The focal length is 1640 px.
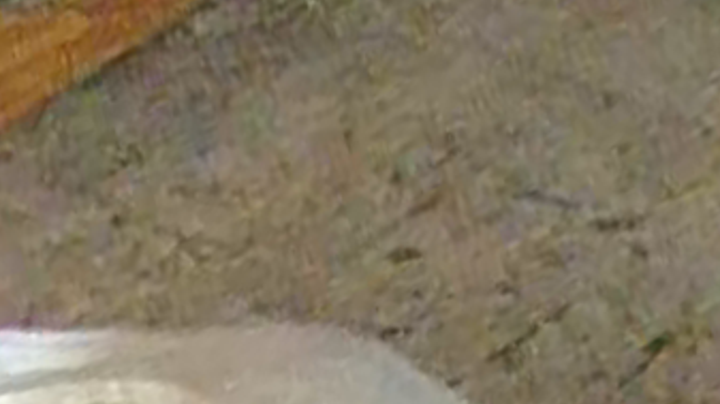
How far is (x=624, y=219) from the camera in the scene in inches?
43.98

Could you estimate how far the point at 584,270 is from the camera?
1.099m

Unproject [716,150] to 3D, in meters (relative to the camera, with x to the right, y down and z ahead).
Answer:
(0.250, -0.036, 1.143)

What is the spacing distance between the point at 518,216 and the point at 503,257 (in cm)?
3.2

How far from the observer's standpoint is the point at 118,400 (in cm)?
26.8

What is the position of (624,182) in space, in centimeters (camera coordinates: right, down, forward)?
(18.4, -1.3, 113.3)

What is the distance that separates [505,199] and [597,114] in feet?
0.346

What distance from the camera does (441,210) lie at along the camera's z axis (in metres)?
1.119

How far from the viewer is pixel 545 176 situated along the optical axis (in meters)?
1.139

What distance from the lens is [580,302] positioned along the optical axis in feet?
3.562

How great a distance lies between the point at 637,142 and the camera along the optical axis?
1.165 metres

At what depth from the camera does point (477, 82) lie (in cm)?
119.8

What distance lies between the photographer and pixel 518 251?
3.650 ft

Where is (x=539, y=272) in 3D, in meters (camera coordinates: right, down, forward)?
(0.121, 0.048, 1.104)

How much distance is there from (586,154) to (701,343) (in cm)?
17.8
